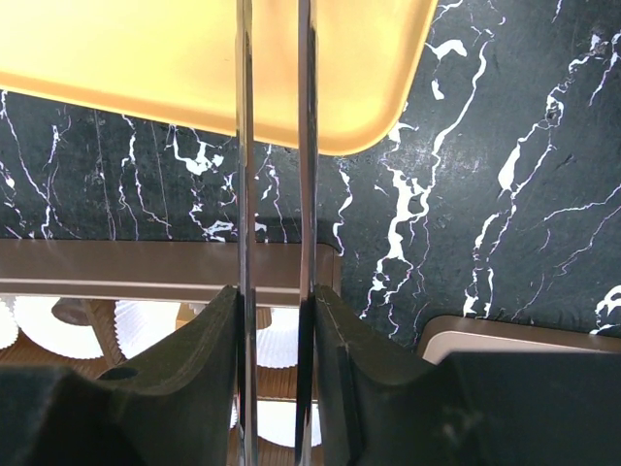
If I'm looking through this camera, how far away is point (434, 323)? Measure in metres.
=> 0.306 m
Looking from the camera, how much further away is point (270, 429) than point (462, 167)? Measure in metres.
=> 0.097 m
Can you tell how far point (140, 156) is from the camera? Measure in metres.
=> 0.256 m
